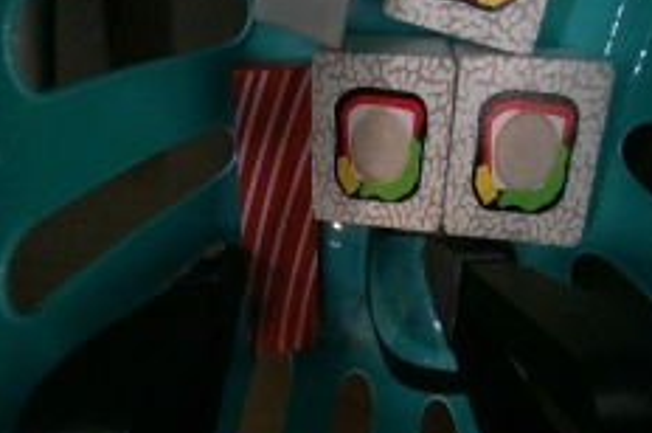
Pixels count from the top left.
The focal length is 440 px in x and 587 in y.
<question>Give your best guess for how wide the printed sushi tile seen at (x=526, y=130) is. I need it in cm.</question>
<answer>3.8 centimeters.</answer>
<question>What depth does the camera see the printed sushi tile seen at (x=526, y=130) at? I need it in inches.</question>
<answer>4.6 inches.</answer>
